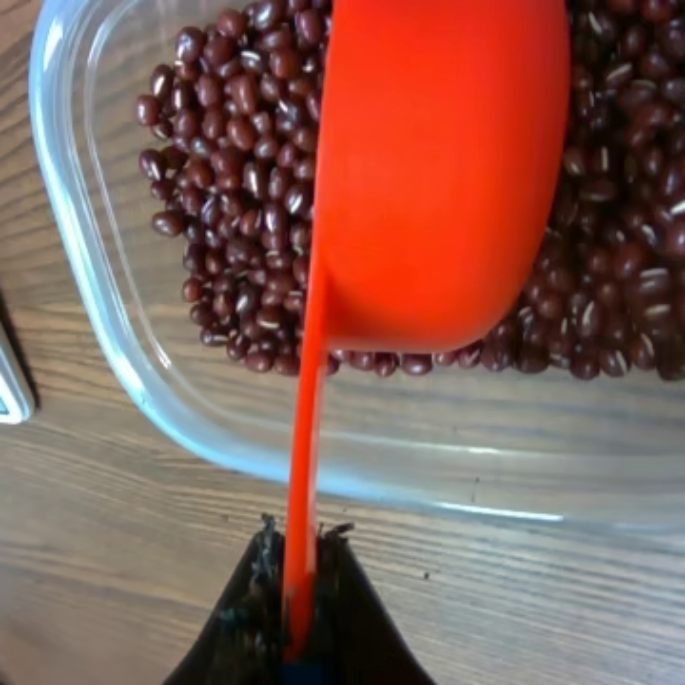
teleop check: sideways distance from claw to the bright orange plastic scoop at column 448, row 69? Roughly is fine.
=> Maybe 2 centimeters to the right.
Camera-to-bright orange plastic scoop at column 448, row 69 range? Roughly is fine.
=> 9 centimeters or so.
